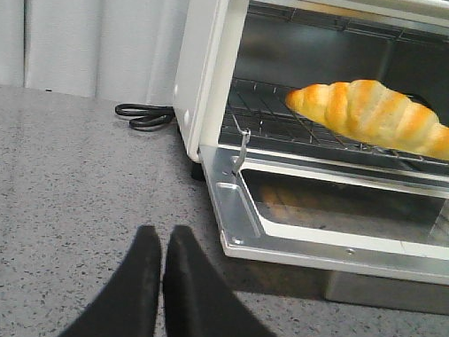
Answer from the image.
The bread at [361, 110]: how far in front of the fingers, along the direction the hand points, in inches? ~10.2 in
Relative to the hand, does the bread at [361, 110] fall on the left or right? right
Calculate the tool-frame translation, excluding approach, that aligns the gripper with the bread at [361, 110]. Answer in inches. right: 6.7 in, down: 1.6 in
